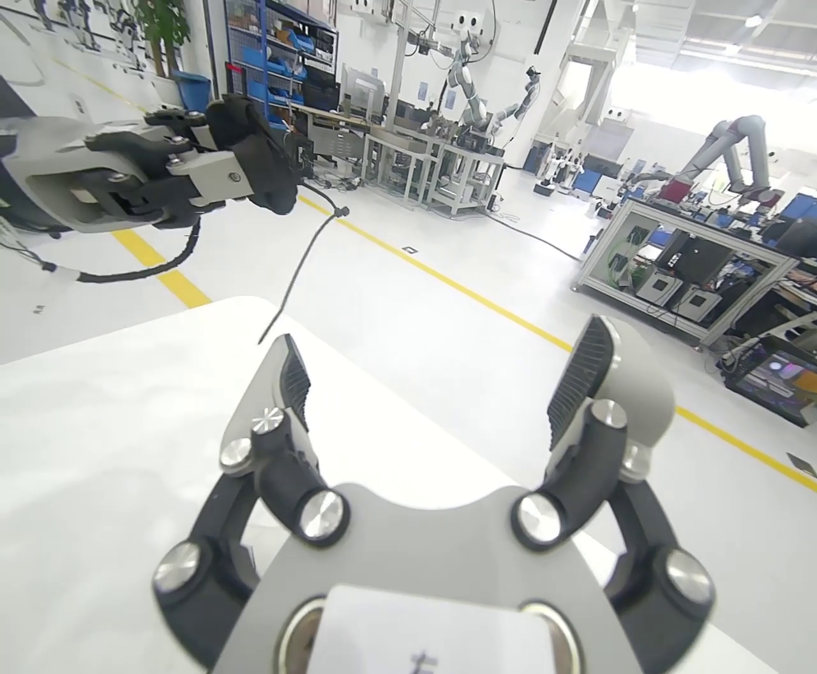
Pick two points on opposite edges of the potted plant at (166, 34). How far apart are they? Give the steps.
Real size ~ 56.4 cm
Edge pixels: (145, 39), (189, 30)
Size in the image = sqrt((189 - 145)**2 + (39 - 30)**2) = 45 px
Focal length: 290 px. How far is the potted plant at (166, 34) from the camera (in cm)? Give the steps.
Depth = focal length * real size / size in the image = 290 * 56.4 / 45 = 363.5 cm
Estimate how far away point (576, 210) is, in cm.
607.4
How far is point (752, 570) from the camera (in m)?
1.079
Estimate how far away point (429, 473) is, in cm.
39.1
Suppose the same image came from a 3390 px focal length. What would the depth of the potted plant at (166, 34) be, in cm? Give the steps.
Depth = focal length * real size / size in the image = 3390 * 56.4 / 45 = 4248.8 cm
